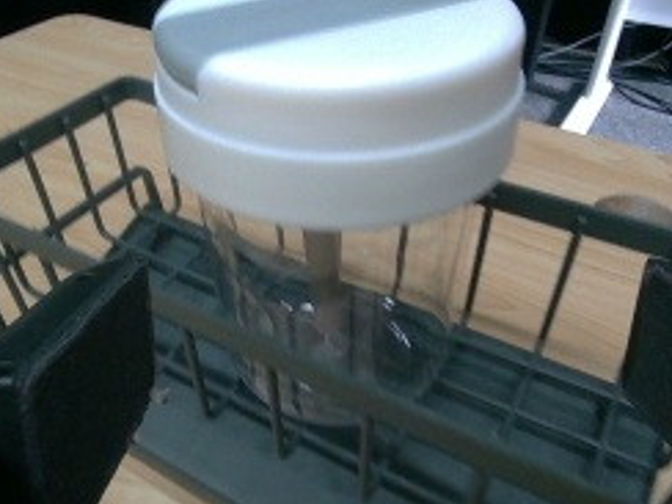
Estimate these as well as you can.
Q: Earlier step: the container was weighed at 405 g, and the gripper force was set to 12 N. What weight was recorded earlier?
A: The recorded weight was 405 g.
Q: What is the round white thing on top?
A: A container's lid
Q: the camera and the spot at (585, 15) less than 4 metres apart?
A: yes
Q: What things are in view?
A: In view are a clear container with a white lid, a dark wire basket, a wooden table, black gripper fingers, and some cables in the background.
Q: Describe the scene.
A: A clear container with a white top stands in a dark wire basket on a wooden table. Black gripper fingers show at the left and right edges. Some cables and a white post are visible in the background.
